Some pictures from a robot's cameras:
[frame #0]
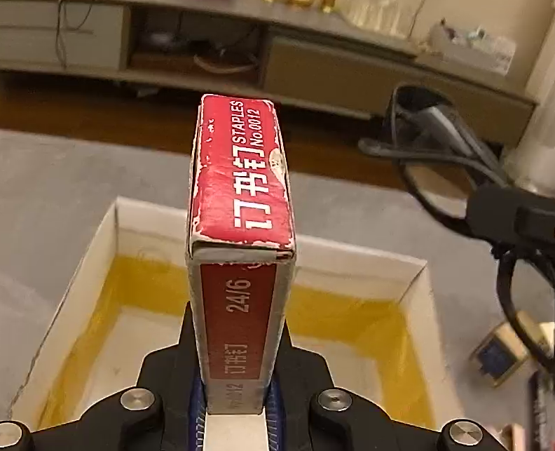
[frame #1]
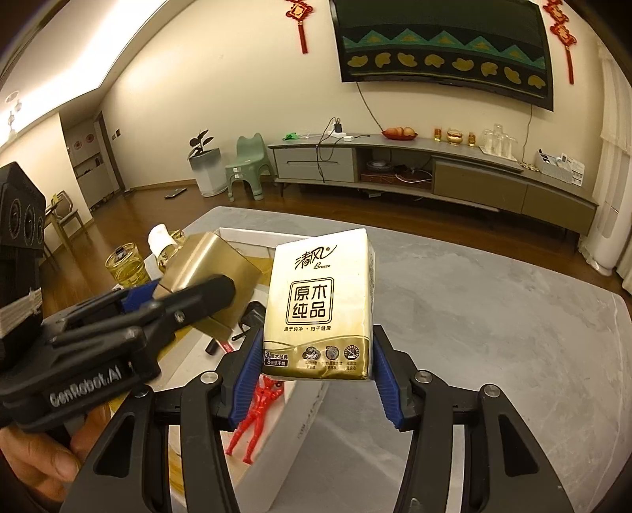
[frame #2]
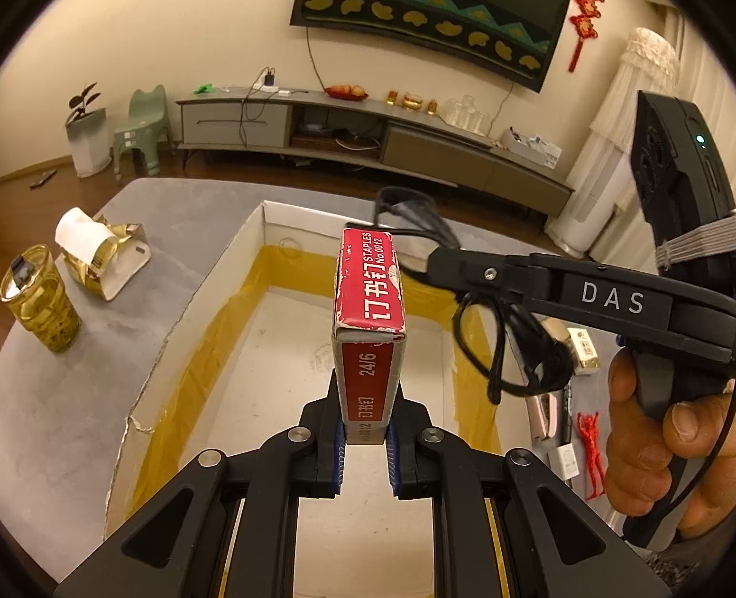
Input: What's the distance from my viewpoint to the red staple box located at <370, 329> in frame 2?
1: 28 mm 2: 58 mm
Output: 2
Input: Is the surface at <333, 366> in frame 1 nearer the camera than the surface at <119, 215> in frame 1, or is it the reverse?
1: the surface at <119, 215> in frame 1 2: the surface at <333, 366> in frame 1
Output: 2
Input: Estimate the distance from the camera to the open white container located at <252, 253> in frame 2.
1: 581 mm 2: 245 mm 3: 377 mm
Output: 2
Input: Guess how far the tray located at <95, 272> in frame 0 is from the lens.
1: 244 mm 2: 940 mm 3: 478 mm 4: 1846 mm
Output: 1
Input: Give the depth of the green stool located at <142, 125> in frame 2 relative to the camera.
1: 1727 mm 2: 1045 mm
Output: 2
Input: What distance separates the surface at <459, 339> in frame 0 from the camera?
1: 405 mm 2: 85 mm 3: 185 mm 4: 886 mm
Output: 1
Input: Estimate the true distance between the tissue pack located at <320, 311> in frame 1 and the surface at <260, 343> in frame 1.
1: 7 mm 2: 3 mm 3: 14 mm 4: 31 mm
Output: 4
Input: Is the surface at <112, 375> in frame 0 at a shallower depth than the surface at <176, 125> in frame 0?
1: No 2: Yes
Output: 2
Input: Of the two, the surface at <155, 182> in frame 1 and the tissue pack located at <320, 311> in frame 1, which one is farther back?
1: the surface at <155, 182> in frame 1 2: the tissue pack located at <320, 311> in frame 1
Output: 1
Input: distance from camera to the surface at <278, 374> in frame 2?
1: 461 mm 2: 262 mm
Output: 2
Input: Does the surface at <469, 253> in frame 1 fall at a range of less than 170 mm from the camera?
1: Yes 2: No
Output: 2
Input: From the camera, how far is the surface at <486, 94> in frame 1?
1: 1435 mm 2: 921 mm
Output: 2
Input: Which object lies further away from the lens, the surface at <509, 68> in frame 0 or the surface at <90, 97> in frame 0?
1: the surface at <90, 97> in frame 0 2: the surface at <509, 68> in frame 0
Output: 2
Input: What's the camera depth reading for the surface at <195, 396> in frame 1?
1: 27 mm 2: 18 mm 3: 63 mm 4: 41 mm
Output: 3
